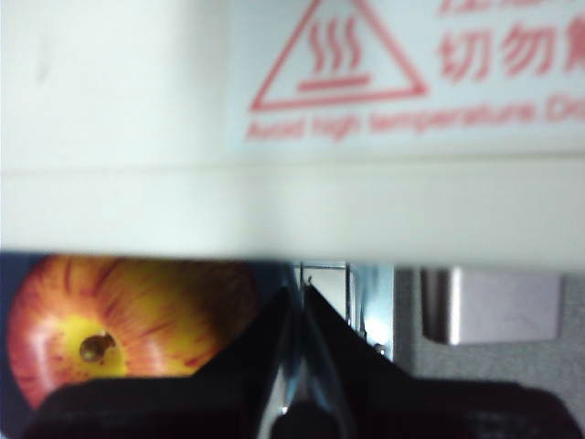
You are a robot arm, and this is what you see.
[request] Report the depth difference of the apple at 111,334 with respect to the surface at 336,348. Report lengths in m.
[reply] 0.021 meters
